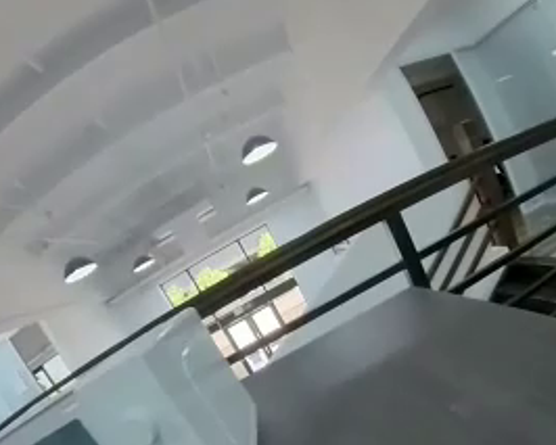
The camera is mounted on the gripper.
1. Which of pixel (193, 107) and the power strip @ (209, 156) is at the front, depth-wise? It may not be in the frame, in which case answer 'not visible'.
not visible
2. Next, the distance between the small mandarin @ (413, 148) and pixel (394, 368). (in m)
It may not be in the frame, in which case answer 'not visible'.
not visible
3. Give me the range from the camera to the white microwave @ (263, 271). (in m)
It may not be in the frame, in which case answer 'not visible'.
not visible
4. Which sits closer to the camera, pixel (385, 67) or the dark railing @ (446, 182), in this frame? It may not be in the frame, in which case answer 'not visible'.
the dark railing @ (446, 182)
